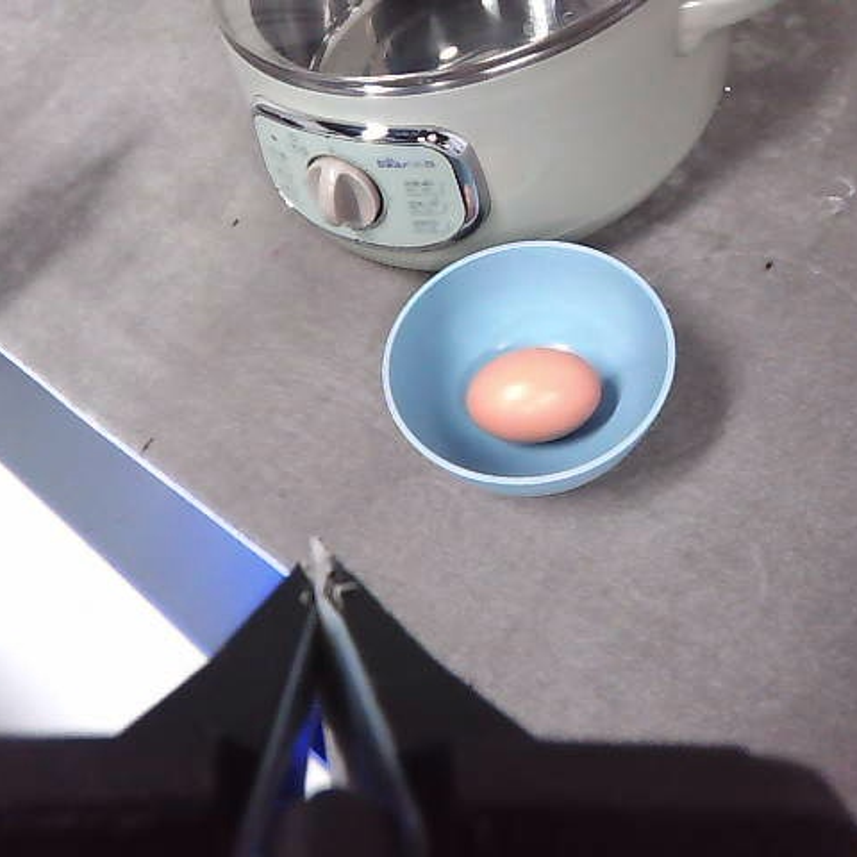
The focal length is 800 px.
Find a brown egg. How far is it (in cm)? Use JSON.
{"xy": [534, 395], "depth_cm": 35.5}
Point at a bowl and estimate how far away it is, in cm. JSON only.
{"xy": [432, 384], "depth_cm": 38.5}
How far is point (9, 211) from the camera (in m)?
0.58
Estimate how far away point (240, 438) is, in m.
0.43
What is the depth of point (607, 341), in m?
0.37
